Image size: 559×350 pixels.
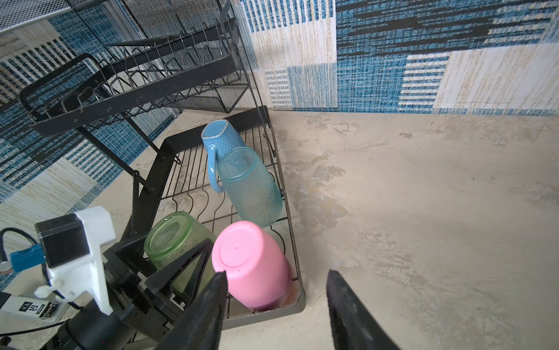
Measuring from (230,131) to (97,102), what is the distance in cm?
18.6

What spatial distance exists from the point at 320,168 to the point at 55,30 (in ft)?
2.447

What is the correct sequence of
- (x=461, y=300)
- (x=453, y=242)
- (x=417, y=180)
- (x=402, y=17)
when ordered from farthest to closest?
(x=402, y=17) > (x=417, y=180) > (x=453, y=242) > (x=461, y=300)

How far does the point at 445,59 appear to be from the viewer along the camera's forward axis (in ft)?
1.246

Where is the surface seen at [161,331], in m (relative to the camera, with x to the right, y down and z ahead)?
(-0.120, 0.154, 0.205)

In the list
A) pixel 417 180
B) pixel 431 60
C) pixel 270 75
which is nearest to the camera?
pixel 417 180

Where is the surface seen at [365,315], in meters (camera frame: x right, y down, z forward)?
(0.031, 0.046, 0.068)

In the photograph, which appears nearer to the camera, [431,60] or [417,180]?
[417,180]

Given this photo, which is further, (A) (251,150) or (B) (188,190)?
(B) (188,190)

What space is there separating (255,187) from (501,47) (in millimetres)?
478

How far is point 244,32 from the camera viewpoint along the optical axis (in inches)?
19.82

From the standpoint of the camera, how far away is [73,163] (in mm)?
572

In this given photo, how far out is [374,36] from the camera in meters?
0.401

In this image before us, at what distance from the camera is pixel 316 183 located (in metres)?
0.391

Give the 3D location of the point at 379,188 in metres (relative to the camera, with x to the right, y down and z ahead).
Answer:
(0.184, 0.025, 0.351)

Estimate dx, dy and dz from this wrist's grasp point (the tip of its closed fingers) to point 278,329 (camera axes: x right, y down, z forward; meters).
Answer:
(0.002, 0.143, 0.166)

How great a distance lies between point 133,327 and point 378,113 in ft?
1.796

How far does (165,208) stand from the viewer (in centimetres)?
43.2

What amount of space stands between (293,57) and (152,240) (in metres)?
0.474

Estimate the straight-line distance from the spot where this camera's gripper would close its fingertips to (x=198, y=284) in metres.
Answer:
0.190

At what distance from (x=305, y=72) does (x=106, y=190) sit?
64.0 centimetres

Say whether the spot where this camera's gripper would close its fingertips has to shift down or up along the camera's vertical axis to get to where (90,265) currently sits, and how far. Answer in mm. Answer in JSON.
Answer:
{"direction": "down", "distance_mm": 27}

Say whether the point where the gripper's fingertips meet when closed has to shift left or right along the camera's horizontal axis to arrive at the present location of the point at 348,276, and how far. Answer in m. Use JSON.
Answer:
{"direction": "right", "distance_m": 0.102}

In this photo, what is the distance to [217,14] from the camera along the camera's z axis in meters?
0.492

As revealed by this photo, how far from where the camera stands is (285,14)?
43.7cm

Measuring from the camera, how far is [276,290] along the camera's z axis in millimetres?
231
